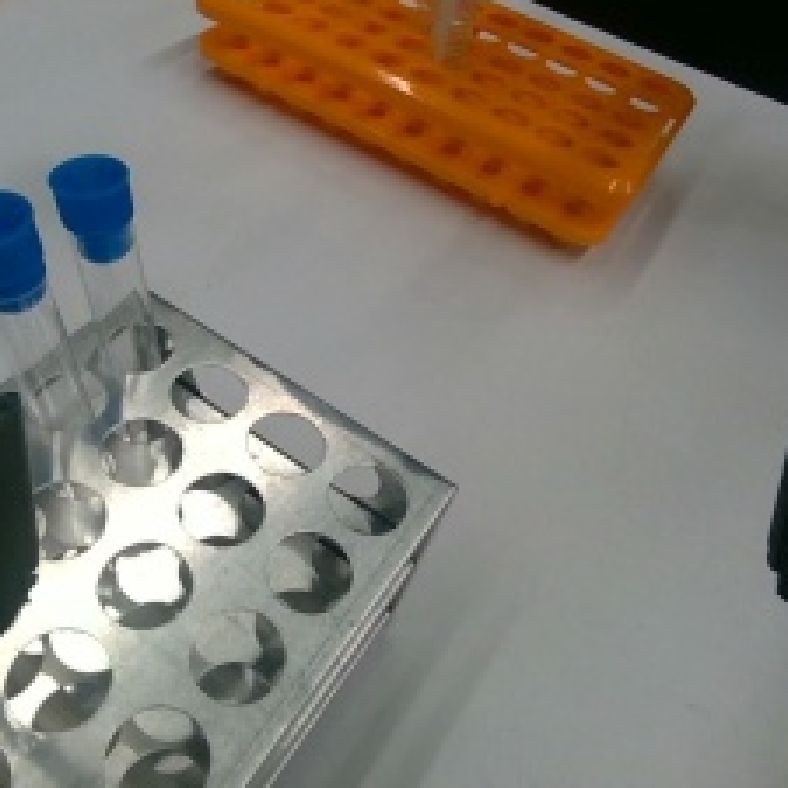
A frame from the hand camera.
Looking at the blue cap at (89, 180), how wide is it? [centimetres]
Answer:
1.5 cm.
Who's closer to the camera, the blue cap at (89, 180) or the orange rack at (541, 127)?
Answer:
The blue cap.
Whats the length of the blue cap at (89, 180)
[centimetres]
Answer:
2.1 cm.
I need the actual distance from the orange rack at (541, 127) to the blue cap at (89, 180), not the on-screen one. [centimetres]
Answer:
25.0 cm.
